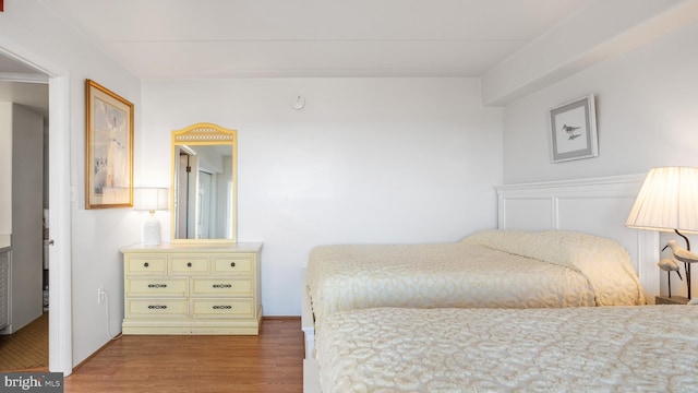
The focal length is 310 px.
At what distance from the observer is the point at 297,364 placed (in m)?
2.18

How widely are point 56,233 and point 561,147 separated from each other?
3683 mm

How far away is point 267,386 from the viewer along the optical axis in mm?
1926

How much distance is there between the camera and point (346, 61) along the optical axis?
270 centimetres

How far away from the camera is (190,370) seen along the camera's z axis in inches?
82.5

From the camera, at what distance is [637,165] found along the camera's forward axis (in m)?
1.90

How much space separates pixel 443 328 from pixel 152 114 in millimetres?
3240

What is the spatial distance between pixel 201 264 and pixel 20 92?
7.05ft

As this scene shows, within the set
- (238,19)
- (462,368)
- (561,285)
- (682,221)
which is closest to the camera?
(462,368)

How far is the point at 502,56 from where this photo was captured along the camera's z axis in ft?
8.66

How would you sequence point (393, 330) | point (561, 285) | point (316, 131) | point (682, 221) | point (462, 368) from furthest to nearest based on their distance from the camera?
1. point (316, 131)
2. point (561, 285)
3. point (682, 221)
4. point (393, 330)
5. point (462, 368)

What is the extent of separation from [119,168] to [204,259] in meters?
1.07

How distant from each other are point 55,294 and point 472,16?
3.31 meters

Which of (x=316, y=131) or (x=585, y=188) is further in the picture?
(x=316, y=131)

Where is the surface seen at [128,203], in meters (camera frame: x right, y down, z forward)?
(-1.98, 0.06, 2.76)

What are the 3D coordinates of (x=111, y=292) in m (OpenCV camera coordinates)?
(-1.97, 0.79, 2.55)

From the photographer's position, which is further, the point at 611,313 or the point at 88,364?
the point at 88,364

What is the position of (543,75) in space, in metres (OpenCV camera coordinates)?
(1.49, -0.92, 2.36)

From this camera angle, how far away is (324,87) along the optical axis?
121 inches

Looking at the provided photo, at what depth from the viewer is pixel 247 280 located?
2668 millimetres

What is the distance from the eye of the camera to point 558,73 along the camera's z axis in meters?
2.32

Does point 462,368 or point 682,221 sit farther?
point 682,221

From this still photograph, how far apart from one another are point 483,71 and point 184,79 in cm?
291
